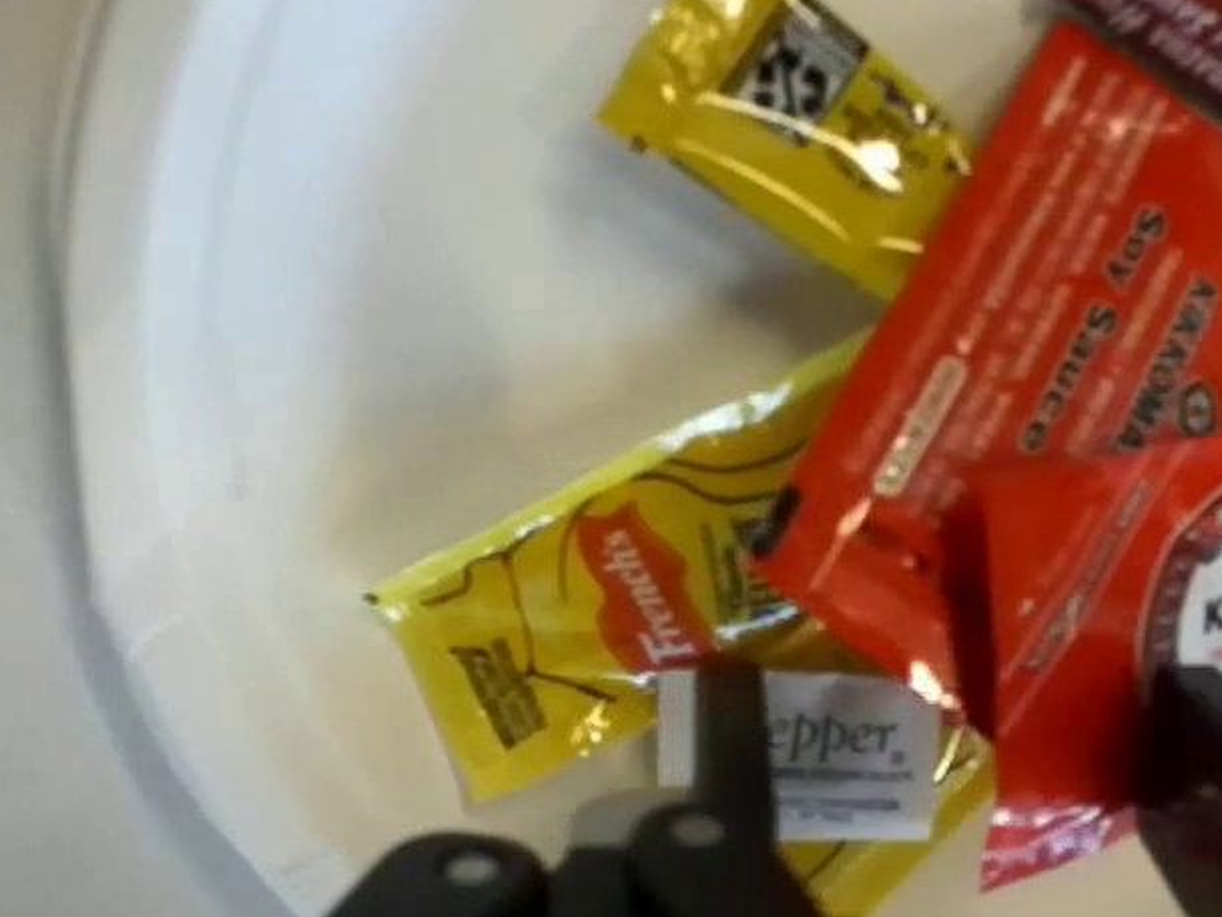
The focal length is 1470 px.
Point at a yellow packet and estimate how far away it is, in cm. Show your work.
Location: (757, 93)
Endpoints: (655, 12), (949, 192)
Size in pixels = √((949 - 655)² + (192 - 12)²) = 345 px
True size ≈ 3.9 cm
Distance from the camera = focal length × true size / size in pixels = 1470 × 3.9 / 345 = 16.6 cm
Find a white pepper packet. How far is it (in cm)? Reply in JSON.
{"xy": [855, 725], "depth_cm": 19.0}
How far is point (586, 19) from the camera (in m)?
0.174
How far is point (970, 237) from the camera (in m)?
0.166
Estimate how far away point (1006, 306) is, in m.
0.165
